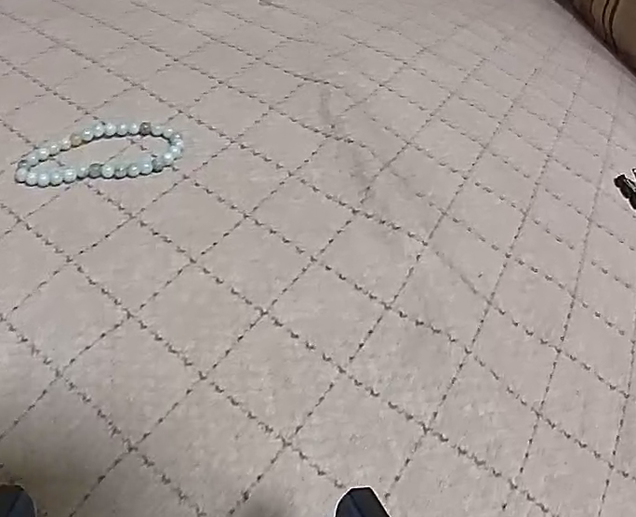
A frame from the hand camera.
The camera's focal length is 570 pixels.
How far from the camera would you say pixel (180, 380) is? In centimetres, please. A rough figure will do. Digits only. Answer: 17
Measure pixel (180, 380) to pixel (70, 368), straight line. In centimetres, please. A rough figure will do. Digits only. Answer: 4
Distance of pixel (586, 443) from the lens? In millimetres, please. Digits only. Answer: 185
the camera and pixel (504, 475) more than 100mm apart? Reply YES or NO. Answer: YES.
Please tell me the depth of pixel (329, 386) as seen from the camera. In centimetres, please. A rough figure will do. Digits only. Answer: 18
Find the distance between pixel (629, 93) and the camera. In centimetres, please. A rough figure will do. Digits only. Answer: 43
